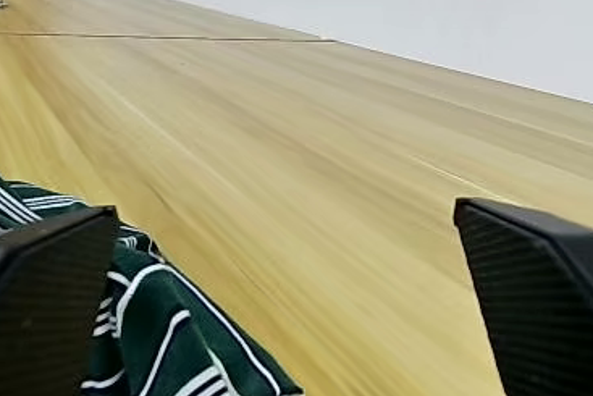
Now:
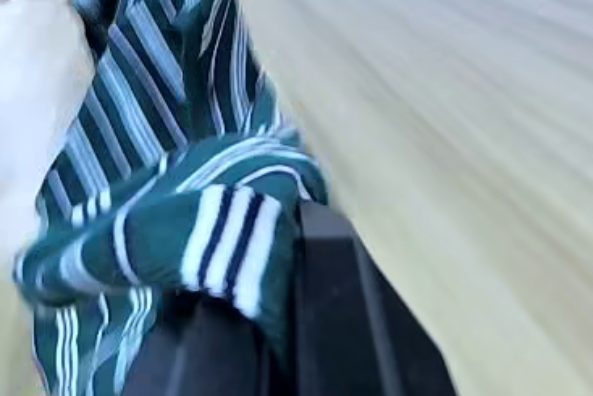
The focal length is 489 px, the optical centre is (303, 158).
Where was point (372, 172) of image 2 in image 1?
[263, 187]
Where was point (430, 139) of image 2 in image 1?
[309, 161]
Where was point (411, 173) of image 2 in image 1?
[299, 185]
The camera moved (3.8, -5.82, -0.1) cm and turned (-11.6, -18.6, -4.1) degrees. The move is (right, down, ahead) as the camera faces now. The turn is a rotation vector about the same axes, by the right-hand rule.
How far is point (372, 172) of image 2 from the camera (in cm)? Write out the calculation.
Same point in image 1: (263, 187)
Lens distortion: small
Without the rotation = (263, 187) rotated by (11.6, 18.6, 4.1) degrees = (427, 89)
Disparity in y = 89 - 172 = -83 px
Pixels from centre = 89 - 158 = -69 px
Depth = (focal length · move down - pixels from centre · move ahead) / disparity = (489 · (-5.82) - (-69) · (-0.1)) / (-83) = (-2845.98 - 6.9) / (-83) = -2852.88 / (-83) = 34.4 cm
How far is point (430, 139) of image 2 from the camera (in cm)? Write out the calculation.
Same point in image 1: (309, 161)
Lens distortion: small
Without the rotation = (309, 161) rotated by (11.6, 18.6, 4.1) degrees = (480, 64)
Disparity in y = 64 - 139 = -75 px
Pixels from centre = 64 - 158 = -94 px
Depth = (focal length · move down - pixels from centre · move ahead) / disparity = (489 · (-5.82) - (-94) · (-0.1)) / (-75) = (-2845.98 - 9.4) / (-75) = -2855.38 / (-75) = 38.1 cm
